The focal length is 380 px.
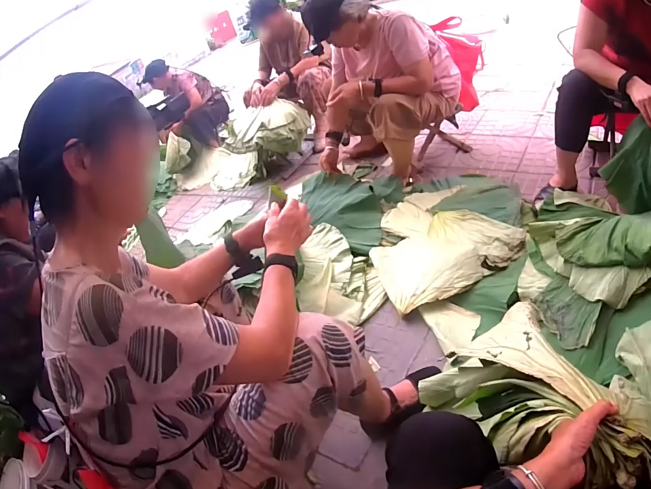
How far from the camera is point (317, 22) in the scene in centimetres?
109.8

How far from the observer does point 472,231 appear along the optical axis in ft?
3.621

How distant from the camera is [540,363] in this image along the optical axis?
415mm

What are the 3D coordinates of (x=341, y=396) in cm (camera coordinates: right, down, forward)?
(1.8, 25.3, 60.7)

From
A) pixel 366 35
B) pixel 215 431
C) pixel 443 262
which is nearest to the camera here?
pixel 215 431

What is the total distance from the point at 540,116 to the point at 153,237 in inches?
68.28

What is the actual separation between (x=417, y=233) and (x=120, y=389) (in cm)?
101.0

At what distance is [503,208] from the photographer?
1145 millimetres

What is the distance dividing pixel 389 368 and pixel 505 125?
131.5 cm

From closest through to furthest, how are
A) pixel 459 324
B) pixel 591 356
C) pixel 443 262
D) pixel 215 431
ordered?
pixel 215 431 → pixel 591 356 → pixel 459 324 → pixel 443 262

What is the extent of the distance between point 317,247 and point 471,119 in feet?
3.536

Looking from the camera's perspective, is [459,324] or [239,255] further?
[459,324]

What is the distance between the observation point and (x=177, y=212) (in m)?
2.270

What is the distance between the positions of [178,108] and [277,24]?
934mm

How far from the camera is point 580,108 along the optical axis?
86.7 centimetres

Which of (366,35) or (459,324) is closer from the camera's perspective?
(459,324)

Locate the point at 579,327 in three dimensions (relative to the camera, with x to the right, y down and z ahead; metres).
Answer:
(0.558, 0.188, 0.698)

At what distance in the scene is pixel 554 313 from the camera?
763 millimetres

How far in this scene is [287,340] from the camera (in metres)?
0.547

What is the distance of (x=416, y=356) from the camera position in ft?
3.074

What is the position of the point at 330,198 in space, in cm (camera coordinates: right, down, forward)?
(1.8, -16.8, 141.6)

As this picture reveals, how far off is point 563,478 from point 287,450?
1.351ft
